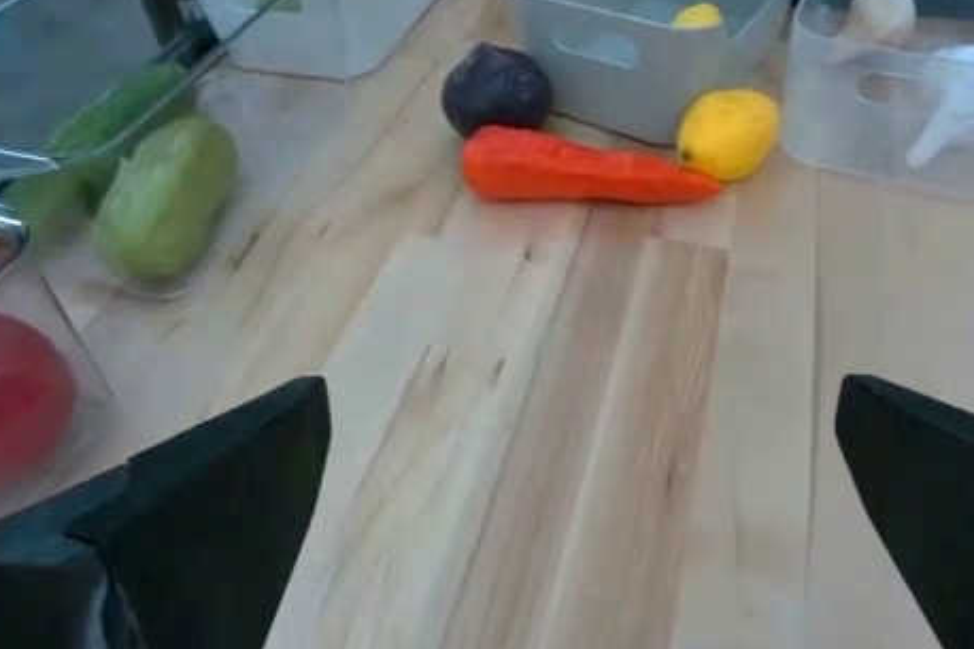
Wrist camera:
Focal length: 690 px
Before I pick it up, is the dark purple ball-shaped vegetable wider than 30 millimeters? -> Yes
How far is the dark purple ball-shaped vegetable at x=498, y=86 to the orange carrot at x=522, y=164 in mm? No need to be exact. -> Around 54 millimeters
